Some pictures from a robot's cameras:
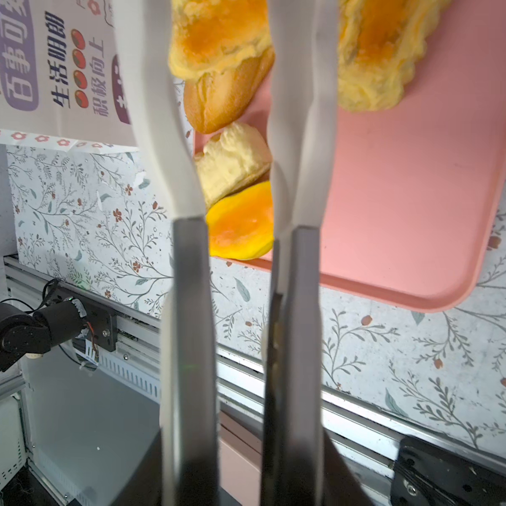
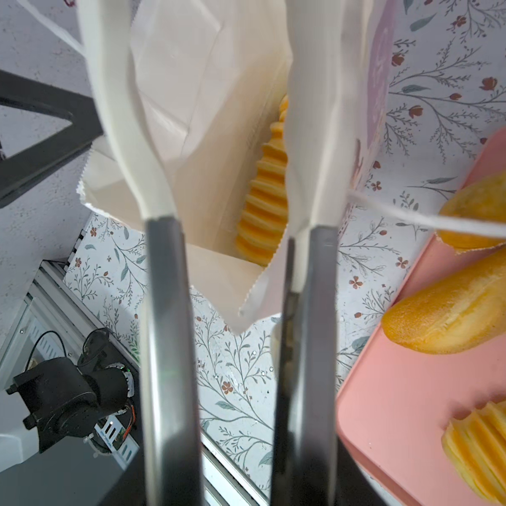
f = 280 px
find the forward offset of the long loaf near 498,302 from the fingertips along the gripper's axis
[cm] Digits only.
13.5
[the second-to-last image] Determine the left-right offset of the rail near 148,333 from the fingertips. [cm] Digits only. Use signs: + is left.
13.9
